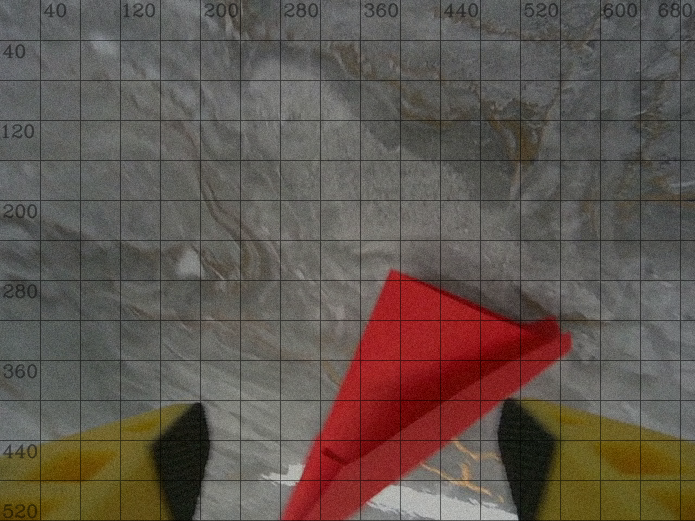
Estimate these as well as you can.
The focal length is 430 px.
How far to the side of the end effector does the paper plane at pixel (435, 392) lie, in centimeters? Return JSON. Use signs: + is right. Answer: {"right_cm": 3.8}
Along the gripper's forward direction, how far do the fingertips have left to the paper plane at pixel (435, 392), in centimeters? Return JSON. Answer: {"estimate_cm": 7.7}
